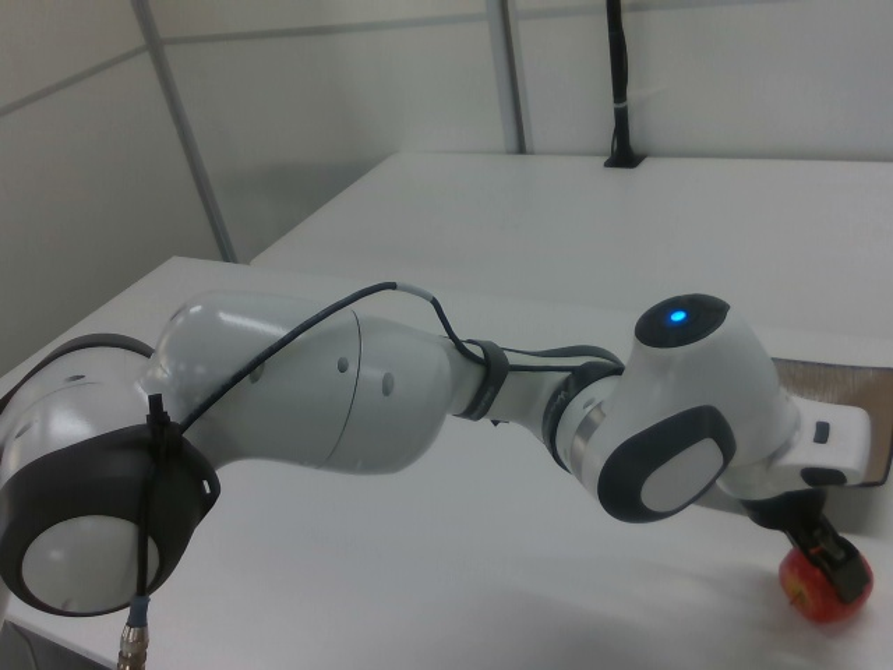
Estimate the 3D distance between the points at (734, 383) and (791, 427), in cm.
8.4
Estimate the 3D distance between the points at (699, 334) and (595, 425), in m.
0.106
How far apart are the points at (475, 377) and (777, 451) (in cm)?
24.5
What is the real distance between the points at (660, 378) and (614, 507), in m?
0.105
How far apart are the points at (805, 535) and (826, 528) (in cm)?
1.8
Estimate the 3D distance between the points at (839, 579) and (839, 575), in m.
0.012
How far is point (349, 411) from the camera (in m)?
0.524
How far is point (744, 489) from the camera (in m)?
0.694
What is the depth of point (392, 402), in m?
0.530
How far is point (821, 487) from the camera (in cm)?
71.4
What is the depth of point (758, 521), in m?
0.736
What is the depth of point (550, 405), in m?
0.711
